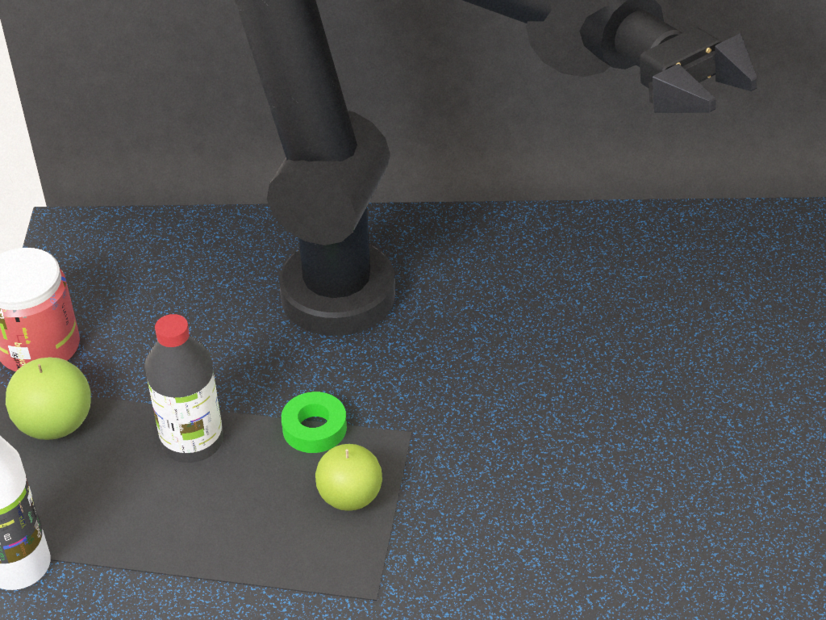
distance from camera to the bottle located at <183, 392>? Answer in a sentence. -> The z-distance from the camera to the bottle located at <183, 392> is 4.6 ft.
How far is the jar located at <34, 309> from where the picture was taken? Answer in a sentence. -> Along the camera's viewing axis, the jar located at <34, 309> is 4.9 ft out.
Tell me the distance from the viewpoint to the spot at <158, 403>. Answer in a sentence. -> Looking through the camera, the spot at <158, 403> is about 4.7 ft away.
